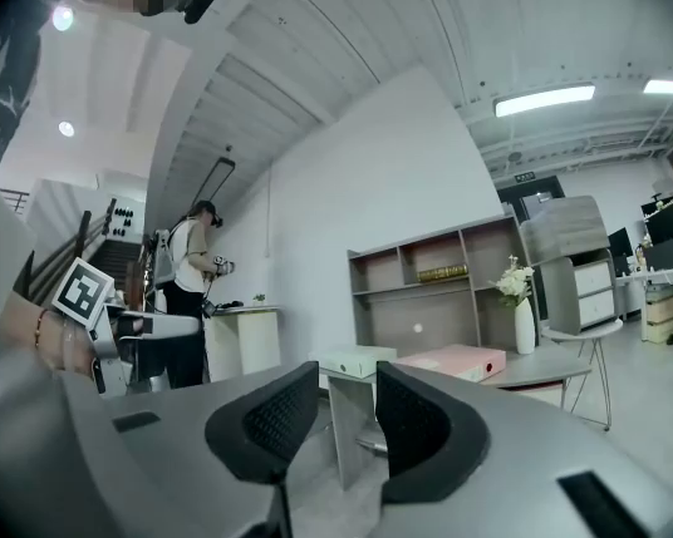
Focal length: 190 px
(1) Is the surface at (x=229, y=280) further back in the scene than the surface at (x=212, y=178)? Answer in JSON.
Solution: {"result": true}
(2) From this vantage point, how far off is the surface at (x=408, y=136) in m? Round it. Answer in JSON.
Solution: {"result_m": 1.1}
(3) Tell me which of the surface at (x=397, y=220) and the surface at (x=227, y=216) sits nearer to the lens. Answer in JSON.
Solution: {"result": "surface at (x=397, y=220)"}
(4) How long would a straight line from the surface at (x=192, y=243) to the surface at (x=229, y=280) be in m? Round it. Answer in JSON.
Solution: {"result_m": 1.5}
